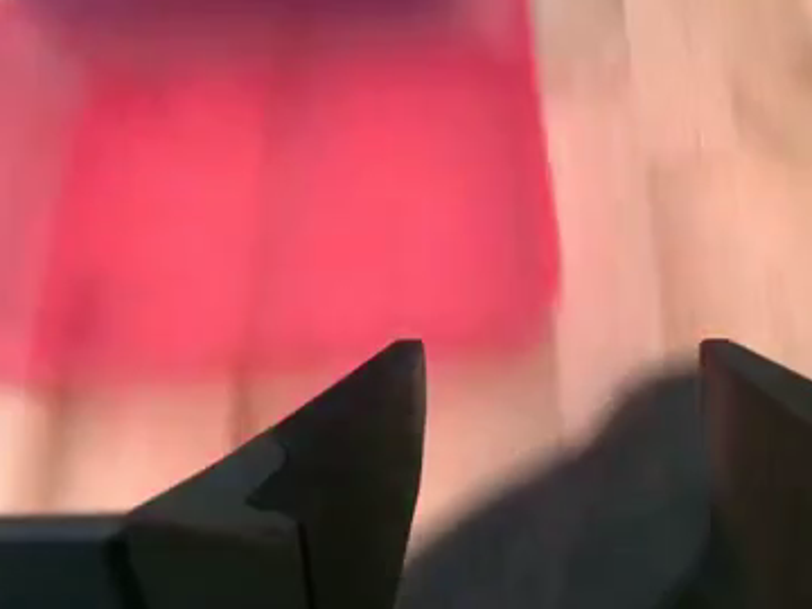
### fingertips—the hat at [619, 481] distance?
21.2 cm.

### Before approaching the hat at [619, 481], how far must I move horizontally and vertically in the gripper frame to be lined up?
3.9 cm to the right and 13.8 cm down.

